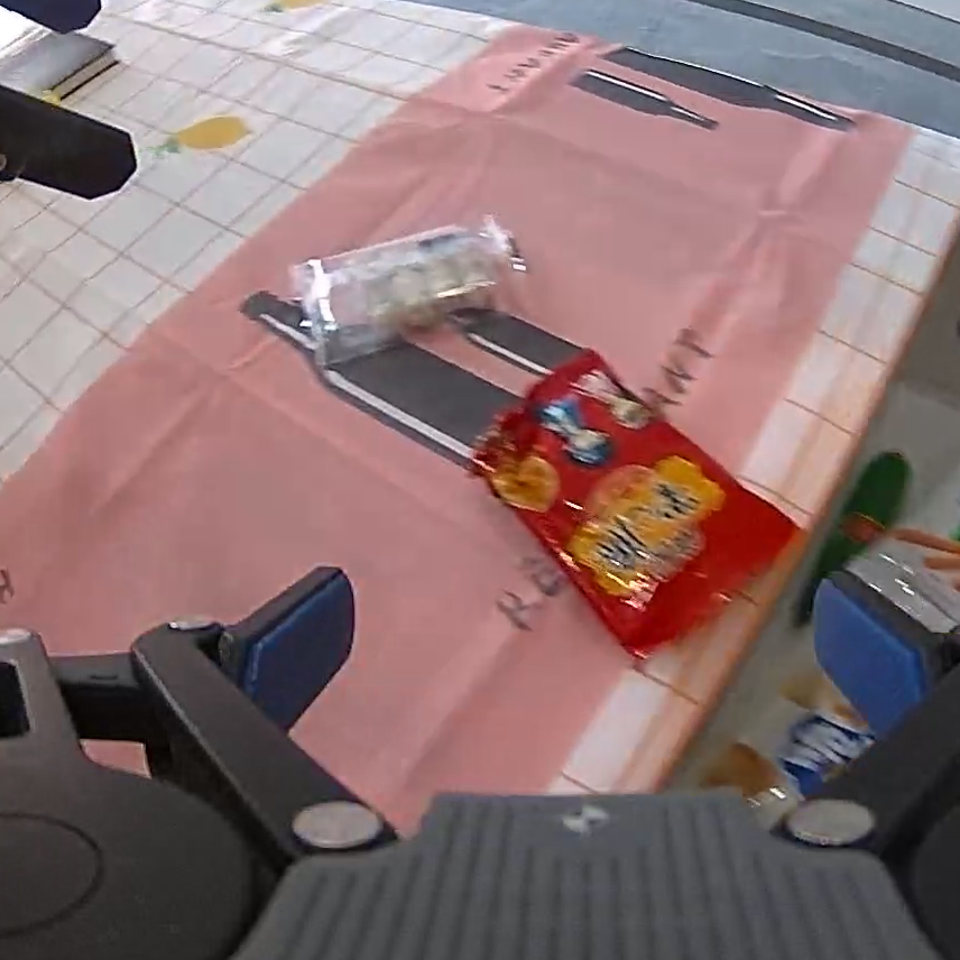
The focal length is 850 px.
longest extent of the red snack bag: 116 millimeters
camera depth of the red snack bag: 311 millimeters
